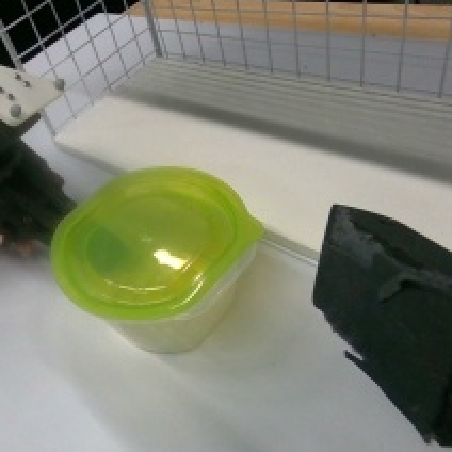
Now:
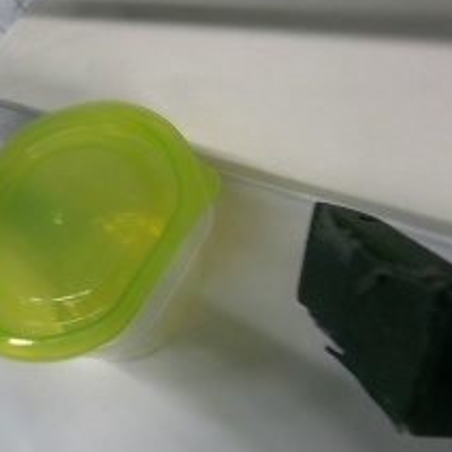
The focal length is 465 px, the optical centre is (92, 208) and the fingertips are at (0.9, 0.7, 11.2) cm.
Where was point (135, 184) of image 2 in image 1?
[200, 226]
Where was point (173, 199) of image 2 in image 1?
[229, 238]
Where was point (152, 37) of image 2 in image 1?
[213, 132]
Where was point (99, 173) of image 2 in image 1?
[173, 215]
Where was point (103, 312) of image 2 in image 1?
[157, 302]
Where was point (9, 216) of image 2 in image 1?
[101, 231]
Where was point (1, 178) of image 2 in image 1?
[99, 206]
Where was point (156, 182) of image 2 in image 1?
[215, 228]
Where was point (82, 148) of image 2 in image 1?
[163, 196]
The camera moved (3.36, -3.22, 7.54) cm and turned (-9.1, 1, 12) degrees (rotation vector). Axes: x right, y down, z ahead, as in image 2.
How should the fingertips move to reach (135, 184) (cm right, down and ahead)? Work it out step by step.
Match in image 1: (200, 226)
Lens distortion: small
Corrected for the turn = (200, 226) rotated by (9.1, -1, -12) degrees = (186, 130)
Parallax in y = 130 - 184 = -54 px
Pixels from centre = 130 - 208 = -78 px
Depth = (focal length · move down - pixels from centre · move ahead) / parallax = (465 · (-3.22) - (-78) · 7.54) / (-54) = (-1497.3 - (-588.12)) / (-54) = -909.18 / (-54) = 16.8 cm
Right of the camera = (x - centre x) · depth / focal length = (135 - 92) · 16.8 / 465 = 1.6 cm
Down from the camera = (y - centre y) · depth / focal length = (184 - 208) · 16.8 / 465 = -0.9 cm
From the fingertips = (right, down, depth) - fingertips = (1.6, -0.9, 16.8) - (0.9, 0.7, 11.2) = (0.7, -1.6, 5.6) cm
Is that point where the fingertips would close? no
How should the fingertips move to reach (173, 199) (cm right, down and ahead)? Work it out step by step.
Match in image 1: (229, 238)
Lens distortion: small
Corrected for the turn = (229, 238) rotated by (9.1, -1, -12) degrees = (217, 136)
Parallax in y = 136 - 199 = -63 px
Pixels from centre = 136 - 208 = -72 px
Depth = (focal length · move down - pixels from centre · move ahead) / parallax = (465 · (-3.22) - (-72) · 7.54) / (-63) = (-1497.3 - (-542.88)) / (-63) = -954.42 / (-63) = 15.1 cm
Right of the camera = (x - centre x) · depth / focal length = (173 - 92) · 15.1 / 465 = 2.6 cm
Down from the camera = (y - centre y) · depth / focal length = (199 - 208) · 15.1 / 465 = -0.3 cm
From the fingertips = (right, down, depth) - fingertips = (2.6, -0.3, 15.1) - (0.9, 0.7, 11.2) = (1.7, -1.0, 3.9) cm
Is that point where the fingertips would close? no
